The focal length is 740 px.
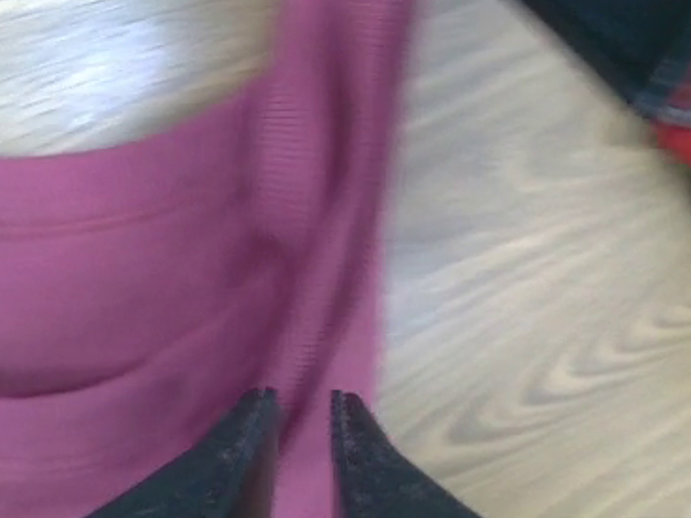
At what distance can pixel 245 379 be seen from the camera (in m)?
0.188

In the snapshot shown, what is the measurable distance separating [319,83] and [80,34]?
0.056 metres

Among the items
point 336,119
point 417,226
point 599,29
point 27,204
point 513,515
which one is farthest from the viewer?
point 513,515

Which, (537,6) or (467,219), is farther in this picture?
(467,219)

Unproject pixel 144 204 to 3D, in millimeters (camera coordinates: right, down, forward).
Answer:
(-48, -13, 176)

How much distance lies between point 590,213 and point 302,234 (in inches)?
4.11

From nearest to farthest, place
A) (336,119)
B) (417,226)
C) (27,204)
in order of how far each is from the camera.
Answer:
(27,204) < (336,119) < (417,226)

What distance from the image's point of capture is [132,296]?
6.92 inches

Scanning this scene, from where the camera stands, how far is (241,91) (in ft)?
0.607

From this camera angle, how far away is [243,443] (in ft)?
0.355

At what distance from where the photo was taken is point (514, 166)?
0.737ft

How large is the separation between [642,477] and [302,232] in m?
0.166

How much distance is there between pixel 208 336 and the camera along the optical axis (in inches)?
7.21

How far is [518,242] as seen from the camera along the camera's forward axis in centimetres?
22.8

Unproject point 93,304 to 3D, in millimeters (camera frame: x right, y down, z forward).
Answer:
(-60, 11, 172)

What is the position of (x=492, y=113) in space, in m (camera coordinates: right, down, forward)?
(0.043, -0.042, 0.219)

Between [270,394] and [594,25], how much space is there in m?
0.086

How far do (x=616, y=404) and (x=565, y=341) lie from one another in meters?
0.035

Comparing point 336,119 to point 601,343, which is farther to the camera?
point 601,343

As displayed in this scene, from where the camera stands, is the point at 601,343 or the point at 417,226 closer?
the point at 417,226

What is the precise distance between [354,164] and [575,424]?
0.124 metres

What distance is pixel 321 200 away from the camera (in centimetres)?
18.6

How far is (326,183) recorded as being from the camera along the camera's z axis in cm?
18.6
